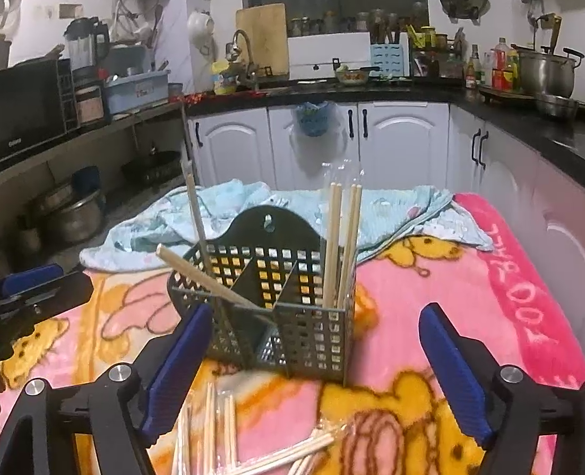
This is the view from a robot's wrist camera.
real distance the point at column 561, row 362 to the point at column 508, row 101 - 832 mm
the point at column 239, row 200 depth from viewpoint - 626 mm
the point at column 498, row 393 → the point at column 105, row 395 length - 105 mm
the point at column 498, row 393 range from camera - 68 mm
the point at column 333, row 318 camera depth - 263 mm
3D dist the point at column 239, row 200 to the point at column 79, row 359 - 409 mm
distance camera to the point at column 561, row 362 - 251 mm
